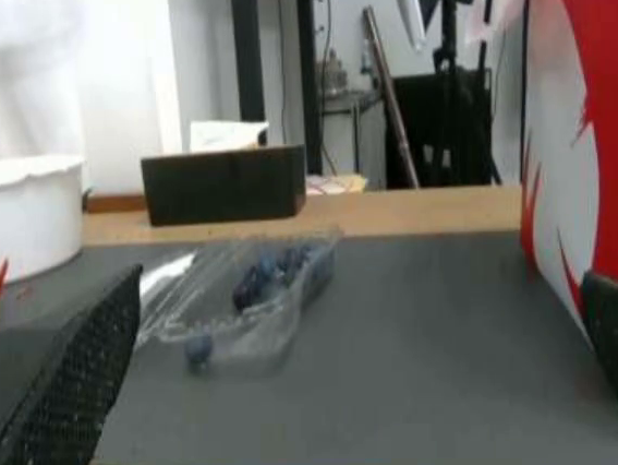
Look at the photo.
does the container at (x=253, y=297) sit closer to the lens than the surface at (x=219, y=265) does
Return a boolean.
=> True
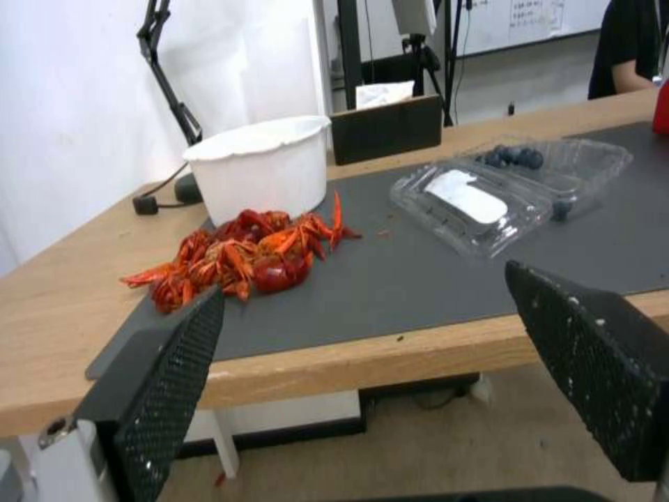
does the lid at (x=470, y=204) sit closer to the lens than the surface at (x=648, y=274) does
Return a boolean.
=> False
